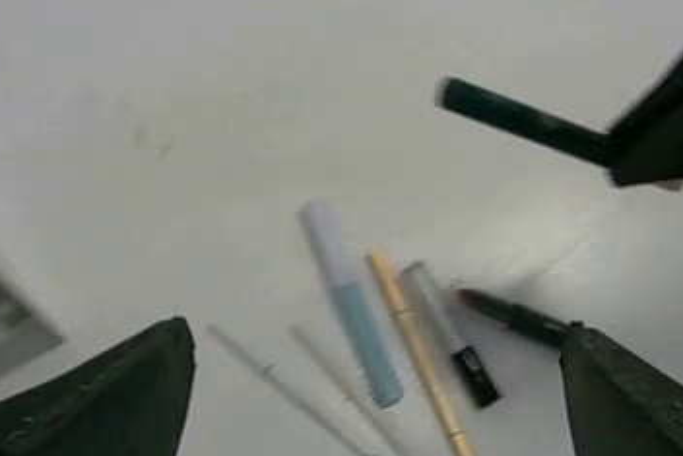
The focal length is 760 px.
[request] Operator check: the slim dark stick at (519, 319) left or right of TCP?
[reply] Measured against the claw, the slim dark stick at (519, 319) lies right.
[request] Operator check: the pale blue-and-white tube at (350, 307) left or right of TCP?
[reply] Measured against the claw, the pale blue-and-white tube at (350, 307) lies left.
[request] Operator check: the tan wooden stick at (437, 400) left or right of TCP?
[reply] Measured against the claw, the tan wooden stick at (437, 400) lies right.
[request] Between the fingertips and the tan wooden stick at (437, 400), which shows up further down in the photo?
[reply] In the photo, the tan wooden stick at (437, 400) appears further down.
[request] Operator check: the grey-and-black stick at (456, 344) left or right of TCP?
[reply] Measured against the claw, the grey-and-black stick at (456, 344) lies right.
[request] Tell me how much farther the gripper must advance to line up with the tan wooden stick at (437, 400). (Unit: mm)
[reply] The tan wooden stick at (437, 400) lies ahead of the gripper tips, along the gripper axis, by 122 mm.
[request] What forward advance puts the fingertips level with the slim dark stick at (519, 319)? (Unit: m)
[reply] The approach-axis offset between the TCP and the slim dark stick at (519, 319) is 0.164 m.
